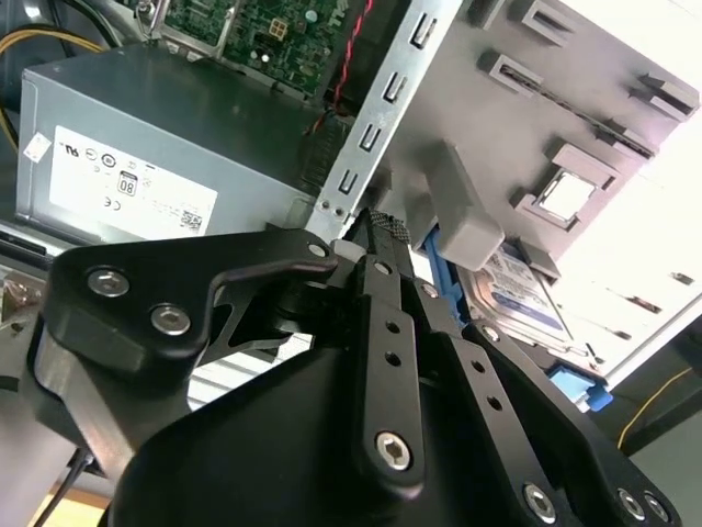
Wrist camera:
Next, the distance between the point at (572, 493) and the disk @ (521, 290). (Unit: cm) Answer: 24.6cm
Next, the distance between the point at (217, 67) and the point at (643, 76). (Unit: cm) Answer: 30.5cm
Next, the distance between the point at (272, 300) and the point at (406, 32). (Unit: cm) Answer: 11.4cm
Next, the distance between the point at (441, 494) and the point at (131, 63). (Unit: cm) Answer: 26.6cm
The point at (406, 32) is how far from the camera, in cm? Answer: 15.8cm
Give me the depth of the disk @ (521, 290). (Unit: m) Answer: 0.316m
